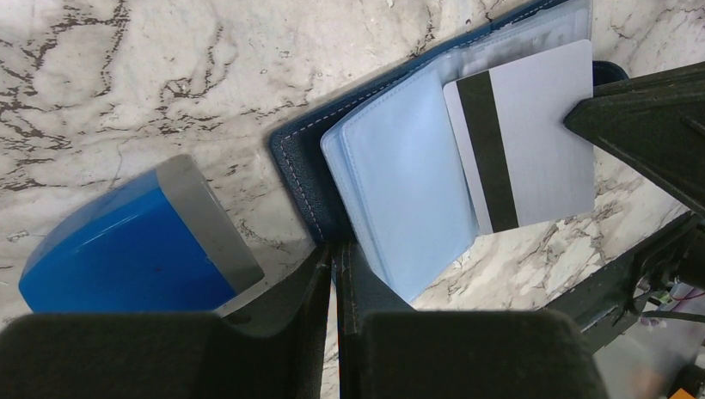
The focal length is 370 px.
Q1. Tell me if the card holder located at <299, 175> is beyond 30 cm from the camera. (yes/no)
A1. no

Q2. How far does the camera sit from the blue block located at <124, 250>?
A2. about 9.4 cm

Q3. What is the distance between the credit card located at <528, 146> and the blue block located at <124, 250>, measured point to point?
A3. about 15.6 cm

